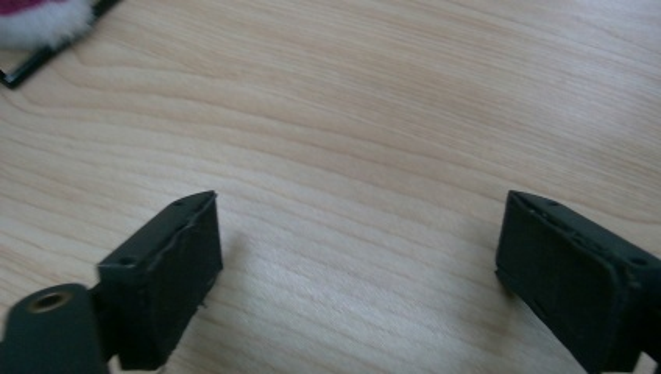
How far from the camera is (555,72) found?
13.6 cm

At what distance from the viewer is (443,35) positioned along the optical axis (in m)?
0.147

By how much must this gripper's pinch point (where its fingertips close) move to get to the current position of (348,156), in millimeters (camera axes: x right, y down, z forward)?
(-2, -17, 5)

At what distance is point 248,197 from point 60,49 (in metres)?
0.114

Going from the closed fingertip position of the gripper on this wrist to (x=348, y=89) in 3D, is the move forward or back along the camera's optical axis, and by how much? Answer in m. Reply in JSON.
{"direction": "forward", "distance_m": 0.020}

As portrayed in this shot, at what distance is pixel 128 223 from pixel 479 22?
16.2 cm

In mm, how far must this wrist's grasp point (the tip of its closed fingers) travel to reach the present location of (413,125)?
38

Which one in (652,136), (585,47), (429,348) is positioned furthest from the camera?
(585,47)

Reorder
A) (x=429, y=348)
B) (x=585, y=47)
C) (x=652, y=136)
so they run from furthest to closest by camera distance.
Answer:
(x=585, y=47) → (x=652, y=136) → (x=429, y=348)

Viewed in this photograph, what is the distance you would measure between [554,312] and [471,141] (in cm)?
6.7

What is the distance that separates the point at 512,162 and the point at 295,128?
77 millimetres

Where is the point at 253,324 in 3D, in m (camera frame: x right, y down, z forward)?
(-0.021, 0.037, 0.092)

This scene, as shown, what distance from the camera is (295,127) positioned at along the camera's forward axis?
0.406ft

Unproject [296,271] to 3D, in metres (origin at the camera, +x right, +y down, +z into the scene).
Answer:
(-0.010, 0.025, 0.099)

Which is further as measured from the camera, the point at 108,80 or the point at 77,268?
the point at 108,80

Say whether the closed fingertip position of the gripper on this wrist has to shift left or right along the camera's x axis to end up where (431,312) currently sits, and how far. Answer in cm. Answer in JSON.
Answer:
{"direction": "right", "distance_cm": 1.9}

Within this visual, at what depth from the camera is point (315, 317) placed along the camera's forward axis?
0.092m

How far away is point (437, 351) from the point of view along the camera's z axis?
88 mm

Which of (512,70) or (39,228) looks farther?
(512,70)

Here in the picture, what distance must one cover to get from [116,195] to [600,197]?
159 mm

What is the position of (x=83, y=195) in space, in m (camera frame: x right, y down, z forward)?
(-0.081, 0.003, 0.111)

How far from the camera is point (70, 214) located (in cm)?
10.7

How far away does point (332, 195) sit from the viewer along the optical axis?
4.34 inches

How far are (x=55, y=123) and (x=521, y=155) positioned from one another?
0.170 metres

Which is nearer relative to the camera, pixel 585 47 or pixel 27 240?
pixel 27 240

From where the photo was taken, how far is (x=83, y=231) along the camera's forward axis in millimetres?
105

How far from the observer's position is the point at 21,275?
0.098 m
